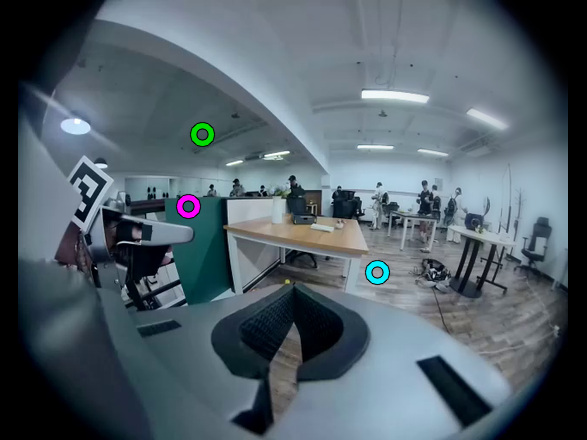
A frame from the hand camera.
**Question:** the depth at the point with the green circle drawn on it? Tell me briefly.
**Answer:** Maybe 3.54 metres.

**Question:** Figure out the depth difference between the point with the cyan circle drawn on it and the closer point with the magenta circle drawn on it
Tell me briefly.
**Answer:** That's about 0.86 metres.

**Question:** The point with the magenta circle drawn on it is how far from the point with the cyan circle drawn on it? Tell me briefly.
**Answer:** Somewhere around 2.20 metres.

